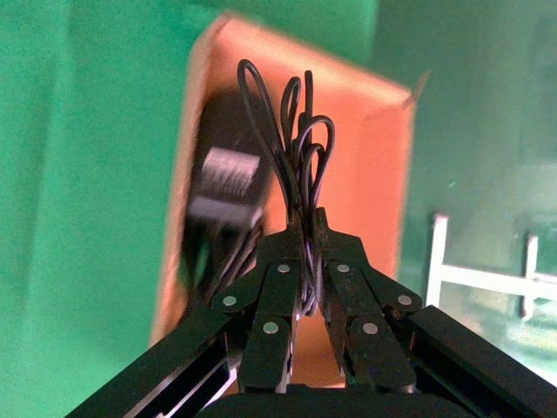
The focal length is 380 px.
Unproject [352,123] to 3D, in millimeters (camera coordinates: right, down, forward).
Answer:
(73, -85, 379)

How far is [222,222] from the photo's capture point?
291 mm

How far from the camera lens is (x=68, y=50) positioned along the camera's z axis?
24.4 centimetres

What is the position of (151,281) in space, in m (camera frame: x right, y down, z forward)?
(-0.091, 0.052, 0.272)

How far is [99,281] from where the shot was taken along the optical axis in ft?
0.828

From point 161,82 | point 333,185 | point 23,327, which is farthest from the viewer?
point 333,185

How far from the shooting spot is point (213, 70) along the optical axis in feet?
0.945

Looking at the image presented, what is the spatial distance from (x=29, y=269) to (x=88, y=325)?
51mm

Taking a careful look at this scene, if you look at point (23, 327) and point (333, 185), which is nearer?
point (23, 327)

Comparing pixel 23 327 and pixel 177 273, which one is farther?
pixel 177 273

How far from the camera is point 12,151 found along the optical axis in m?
0.227

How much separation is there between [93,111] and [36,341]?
0.150 m

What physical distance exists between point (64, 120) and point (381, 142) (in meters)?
0.273

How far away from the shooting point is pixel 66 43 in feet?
0.800

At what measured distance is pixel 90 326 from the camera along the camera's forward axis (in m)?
0.249

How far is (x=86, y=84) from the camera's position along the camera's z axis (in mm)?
250

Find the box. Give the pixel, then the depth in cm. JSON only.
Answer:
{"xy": [371, 174], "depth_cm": 37.4}

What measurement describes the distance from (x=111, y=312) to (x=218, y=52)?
20.3 cm
